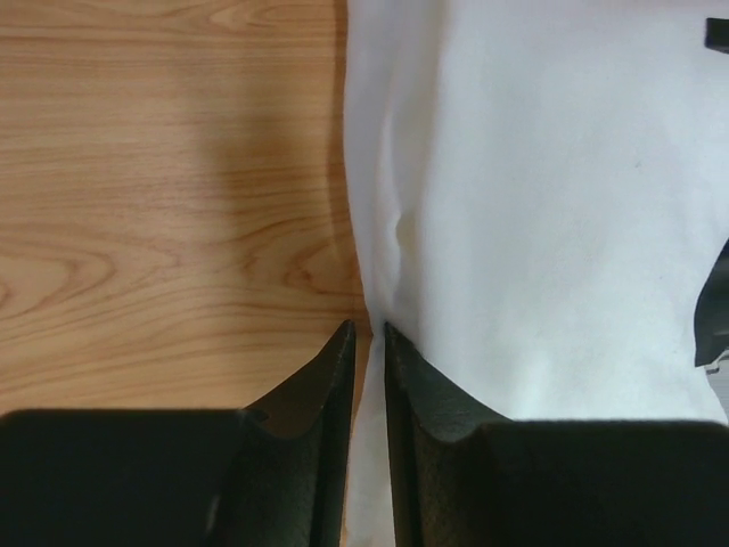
<question>how far away is the spot at (426, 405) from the camera in this shot
[a] 8.2cm [b] 15.6cm [c] 4.3cm</question>
<answer>[a] 8.2cm</answer>
<question>Based on this photo, what's the distance between the spot at (635, 225) and the spot at (414, 24)?
[a] 9.9cm [b] 15.7cm [c] 6.3cm</question>
<answer>[a] 9.9cm</answer>
<question>Depth-wise, the spot at (442, 349) or the spot at (414, 24): which comes first?
[a] the spot at (442, 349) [b] the spot at (414, 24)</question>
<answer>[b] the spot at (414, 24)</answer>
<question>how far away is the spot at (484, 86) from the spot at (30, 239)
[a] 13.2cm [b] 27.9cm</question>
<answer>[a] 13.2cm</answer>
<question>How far is the spot at (426, 405) to the spot at (442, 349)?
[a] 4.1cm [b] 2.4cm [c] 7.1cm [d] 1.4cm</question>
<answer>[c] 7.1cm</answer>
<question>Can you tell how far the spot at (484, 86) is from the camera?
[a] 21.3cm [b] 12.3cm</question>
<answer>[b] 12.3cm</answer>
<question>Could you estimate how far the spot at (361, 94) is from the camera?
[a] 11.9cm [b] 7.4cm [c] 2.9cm [d] 4.6cm</question>
<answer>[a] 11.9cm</answer>
